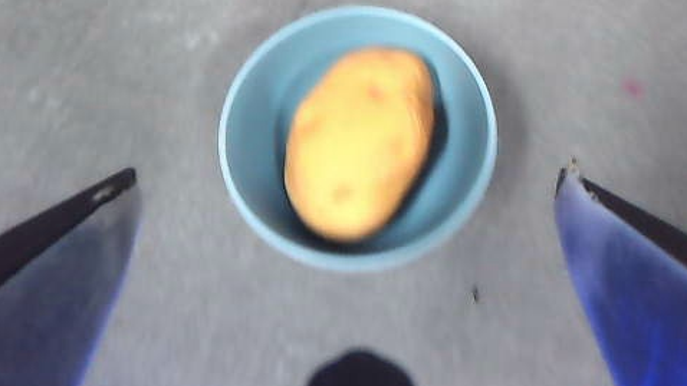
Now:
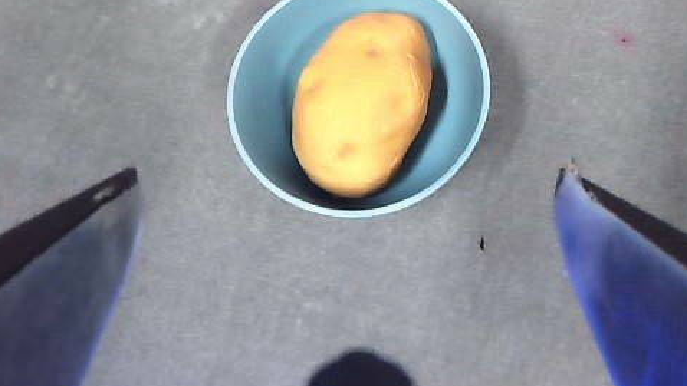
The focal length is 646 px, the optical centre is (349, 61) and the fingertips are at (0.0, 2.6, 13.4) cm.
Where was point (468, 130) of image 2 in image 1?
[468, 177]
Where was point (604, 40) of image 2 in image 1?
[612, 88]
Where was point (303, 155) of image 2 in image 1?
[296, 195]
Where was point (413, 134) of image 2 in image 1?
[411, 178]
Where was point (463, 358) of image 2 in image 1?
out of view
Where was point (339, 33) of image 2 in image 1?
[340, 68]
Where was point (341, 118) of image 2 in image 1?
[338, 159]
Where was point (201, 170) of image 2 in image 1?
[187, 199]
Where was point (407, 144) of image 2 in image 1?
[405, 189]
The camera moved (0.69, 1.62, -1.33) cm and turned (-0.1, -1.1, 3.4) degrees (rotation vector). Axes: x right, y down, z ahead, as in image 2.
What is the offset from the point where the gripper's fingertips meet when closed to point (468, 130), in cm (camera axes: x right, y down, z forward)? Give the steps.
Match in image 1: (468, 177)
Lens distortion: small
With the camera's turn undone = (468, 177) rotated by (0.1, 1.1, -3.4) degrees = (487, 169)
Disparity in y = 169 - 130 = 39 px
Pixels from centre = 169 - 61 = 108 px
Depth = (focal length · move down - pixels from centre · move ahead) / disparity = (646 · 1.62 - 108 · (-1.33)) / 39 = (1046.52 - (-143.64)) / 39 = 1190.16 / 39 = 30.5 cm
Right of the camera = (x - centre x) · depth / focal length = (468 - 349) · 30.5 / 646 = 5.6 cm
Down from the camera = (y - centre y) · depth / focal length = (130 - 61) · 30.5 / 646 = 3.3 cm
From the fingertips = (right, down, depth) - fingertips = (5.6, 3.3, 30.5) - (0.0, 2.6, 13.4) = (5.6, 0.7, 17.1) cm
Between the fingers? no
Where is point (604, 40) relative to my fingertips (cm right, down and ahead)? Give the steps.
Match in image 1: (612, 88)
Lens distortion: small
With the camera's turn undone = (612, 88) rotated by (0.1, 1.1, -3.4) degrees = (628, 71)
Disparity in y = 71 - 40 = 31 px
Pixels from centre = 71 - 61 = 10 px
Depth = (focal length · move down - pixels from centre · move ahead) / disparity = (646 · 1.62 - 10 · (-1.33)) / 31 = (1046.52 - (-13.3)) / 31 = 1059.82 / 31 = 34.2 cm
Right of the camera = (x - centre x) · depth / focal length = (604 - 349) · 34.2 / 646 = 13.5 cm
Down from the camera = (y - centre y) · depth / focal length = (40 - 61) · 34.2 / 646 = -1.1 cm
From the fingertips = (right, down, depth) - fingertips = (13.5, -1.1, 34.2) - (0.0, 2.6, 13.4) = (13.5, -3.7, 20.8) cm
Between the fingers? no
